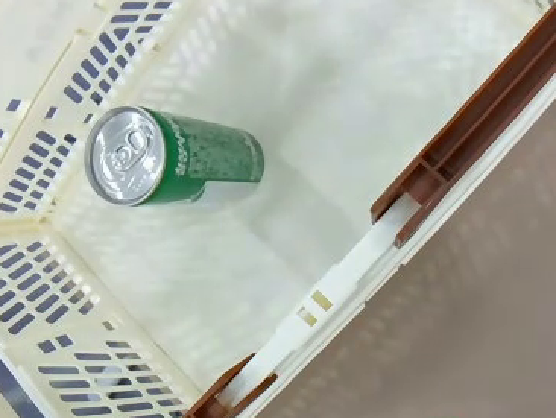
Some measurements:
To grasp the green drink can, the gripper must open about 1.8 inches.
